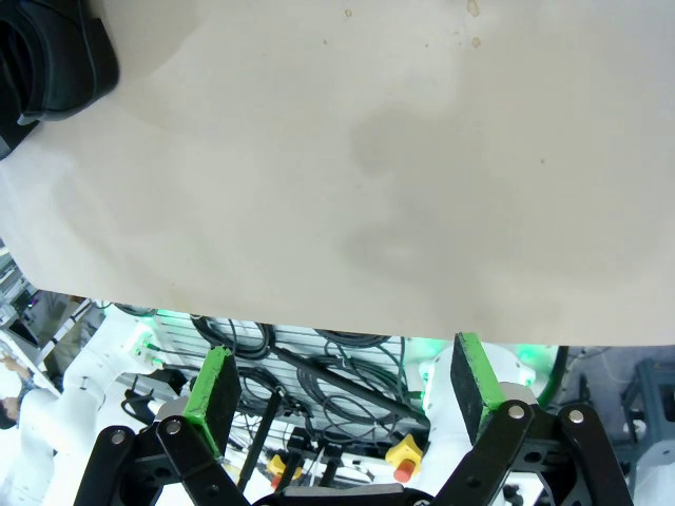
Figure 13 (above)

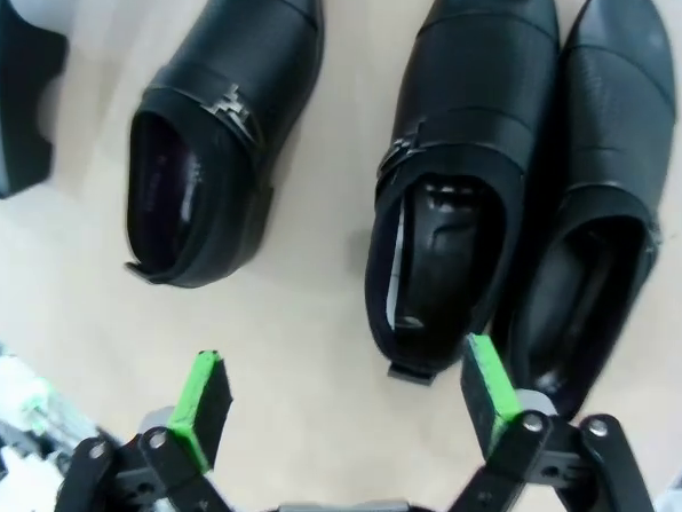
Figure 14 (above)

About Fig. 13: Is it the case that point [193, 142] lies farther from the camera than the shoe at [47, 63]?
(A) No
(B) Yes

(B) Yes

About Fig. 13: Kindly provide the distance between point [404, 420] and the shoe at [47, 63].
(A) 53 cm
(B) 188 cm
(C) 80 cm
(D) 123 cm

(C) 80 cm

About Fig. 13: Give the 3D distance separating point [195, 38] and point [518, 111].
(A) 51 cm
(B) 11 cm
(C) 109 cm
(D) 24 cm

(D) 24 cm

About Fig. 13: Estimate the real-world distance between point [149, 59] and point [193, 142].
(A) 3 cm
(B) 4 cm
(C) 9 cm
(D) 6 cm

(C) 9 cm

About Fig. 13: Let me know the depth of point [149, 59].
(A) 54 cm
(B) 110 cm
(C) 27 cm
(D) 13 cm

(C) 27 cm

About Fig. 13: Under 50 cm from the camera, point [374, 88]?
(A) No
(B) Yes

(B) Yes

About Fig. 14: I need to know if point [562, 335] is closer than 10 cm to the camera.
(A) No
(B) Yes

(A) No

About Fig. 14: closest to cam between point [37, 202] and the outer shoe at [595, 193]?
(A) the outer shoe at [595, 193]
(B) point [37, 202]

(A) the outer shoe at [595, 193]

